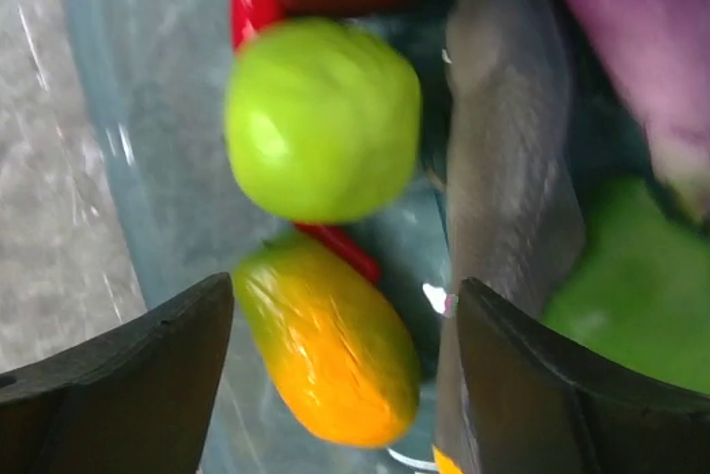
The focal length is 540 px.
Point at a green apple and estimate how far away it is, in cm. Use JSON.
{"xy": [324, 102], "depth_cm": 17.7}
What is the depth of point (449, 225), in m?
0.21
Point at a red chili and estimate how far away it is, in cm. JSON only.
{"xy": [329, 236], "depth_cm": 25.9}
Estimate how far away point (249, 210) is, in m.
0.30
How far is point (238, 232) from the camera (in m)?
0.31
